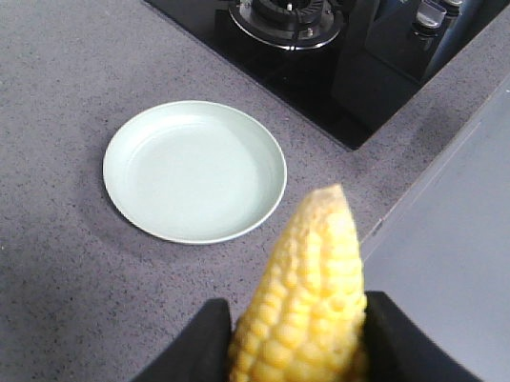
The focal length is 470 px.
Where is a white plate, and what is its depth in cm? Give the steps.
Position in the image: (195, 169)
Opposite edges: (103, 172), (286, 172)
Span in pixels = 286 - 103 = 183 px
Real span ≈ 19.6 cm
Distance = focal length · real span / span in pixels = 470 · 19.6 / 183 = 50.3 cm
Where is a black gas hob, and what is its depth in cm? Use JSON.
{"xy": [346, 61], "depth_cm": 71.0}
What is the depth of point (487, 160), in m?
1.912
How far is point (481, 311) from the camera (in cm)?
151.9
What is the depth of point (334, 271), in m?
0.104
